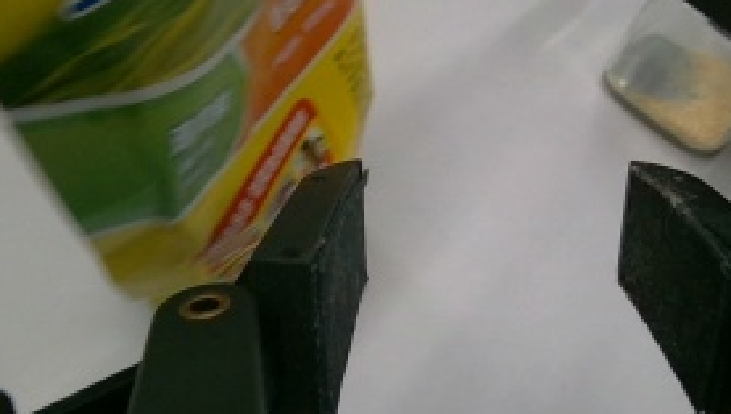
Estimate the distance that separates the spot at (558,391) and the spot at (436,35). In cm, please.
~17.9 cm
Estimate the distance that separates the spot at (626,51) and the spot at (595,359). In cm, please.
~15.0 cm
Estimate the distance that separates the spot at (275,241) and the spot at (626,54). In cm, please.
~24.5 cm
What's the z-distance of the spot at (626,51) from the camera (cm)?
Maybe 26.5 cm.
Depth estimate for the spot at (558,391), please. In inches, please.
Close to 8.2 in.
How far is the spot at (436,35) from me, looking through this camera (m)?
Roughly 0.288 m from the viewpoint.
